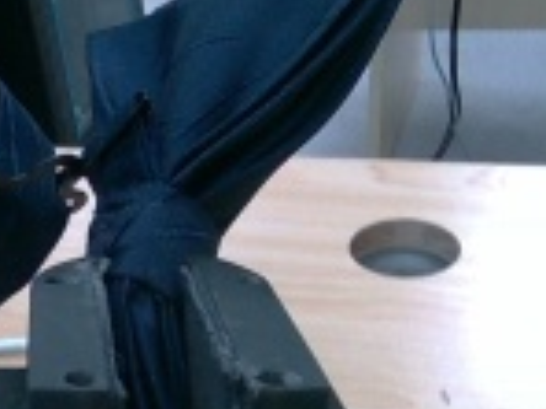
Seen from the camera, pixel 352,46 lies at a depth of 0.11 m.
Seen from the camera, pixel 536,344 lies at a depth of 0.35 m.
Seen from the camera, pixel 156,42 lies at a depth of 0.12 m.
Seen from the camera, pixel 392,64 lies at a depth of 1.60 m.
